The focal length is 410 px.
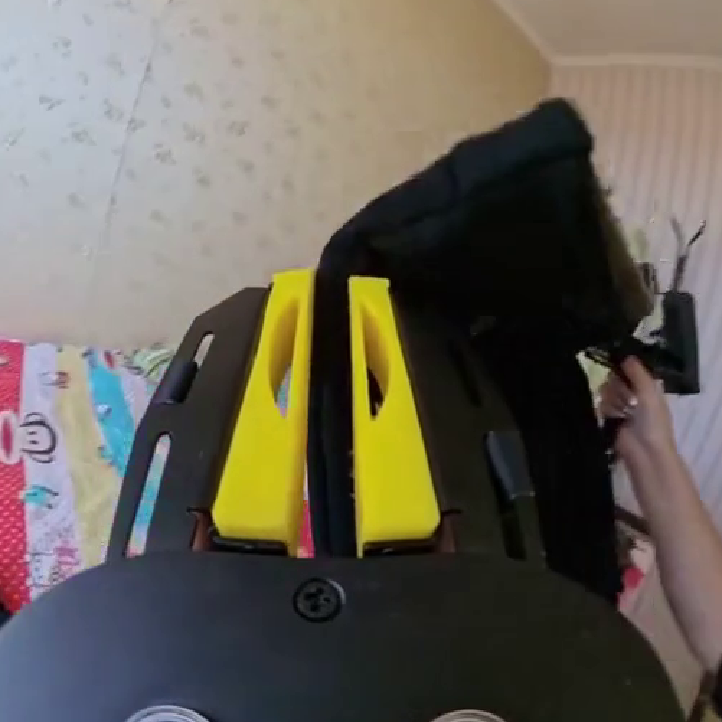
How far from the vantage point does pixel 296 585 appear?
5.4 centimetres

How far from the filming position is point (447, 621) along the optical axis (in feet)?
0.168

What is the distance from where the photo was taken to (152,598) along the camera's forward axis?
4.9 cm

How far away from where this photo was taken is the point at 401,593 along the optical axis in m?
0.054

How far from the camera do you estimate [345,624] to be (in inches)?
1.99

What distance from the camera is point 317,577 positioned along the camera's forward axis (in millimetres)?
55

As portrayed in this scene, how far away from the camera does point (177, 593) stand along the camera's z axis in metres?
0.051

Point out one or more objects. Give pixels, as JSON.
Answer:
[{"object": "black pants", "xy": [505, 226]}]
